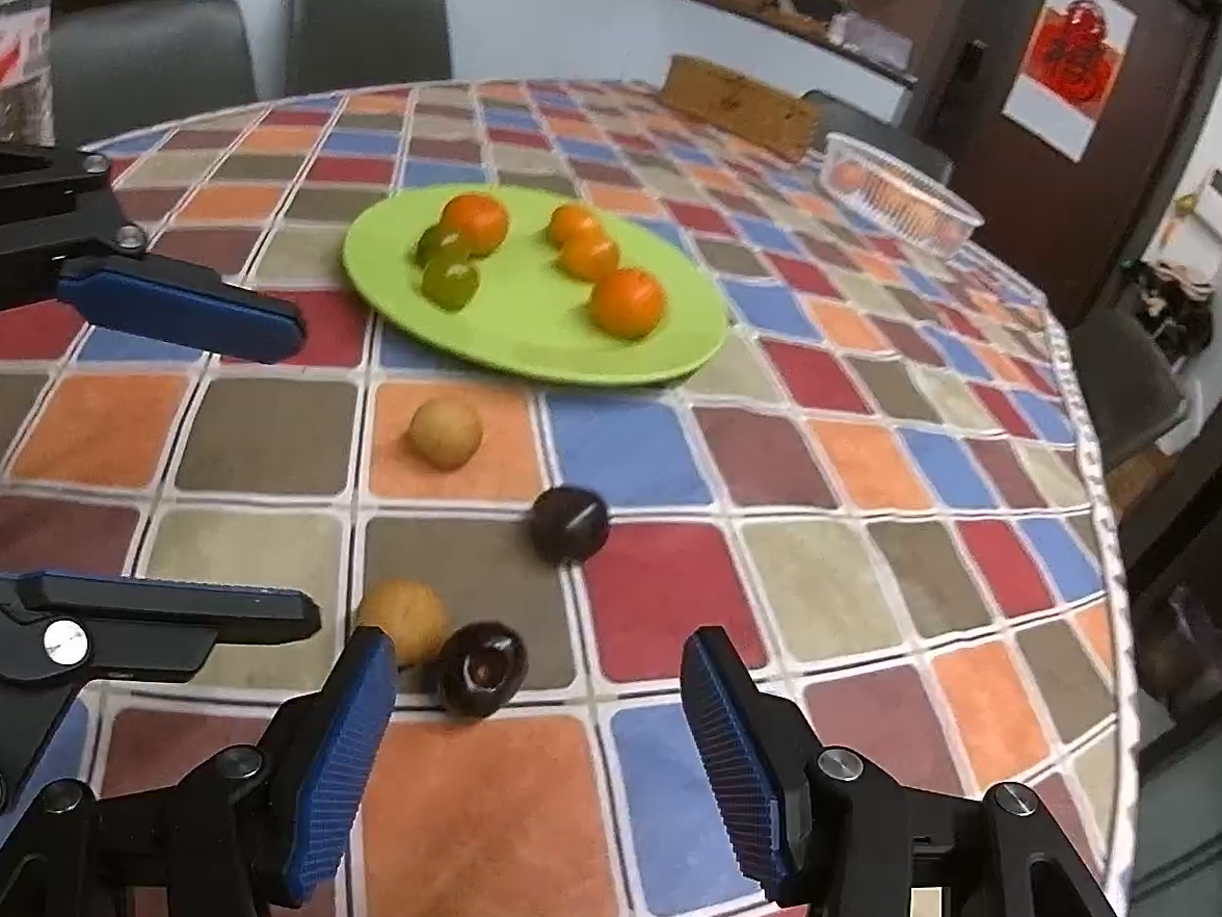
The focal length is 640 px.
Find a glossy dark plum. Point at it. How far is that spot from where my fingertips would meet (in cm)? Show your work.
Where the fingertips would meet: at (543, 642), depth ≈ 12.9 cm
Glossy dark plum: at (566, 517), depth ≈ 21.7 cm
Ahead = object depth - fingertip depth = 21.7 - 12.9 = 8.8 cm
Right of the fingertips ≈ 0.8 cm
Down from the fingertips ≈ -1.9 cm
Distance = √(ahead² + right² + down²) = √(8.8² + 0.8² + (-1.9)²) = 9.0 cm
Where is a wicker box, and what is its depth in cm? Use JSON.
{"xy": [716, 94], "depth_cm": 86.9}
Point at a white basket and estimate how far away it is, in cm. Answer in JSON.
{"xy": [867, 179], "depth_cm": 71.3}
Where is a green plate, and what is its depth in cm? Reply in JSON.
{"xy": [526, 323], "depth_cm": 32.4}
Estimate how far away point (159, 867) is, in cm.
6.1
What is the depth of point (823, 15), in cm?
154.9
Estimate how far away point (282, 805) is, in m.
0.07
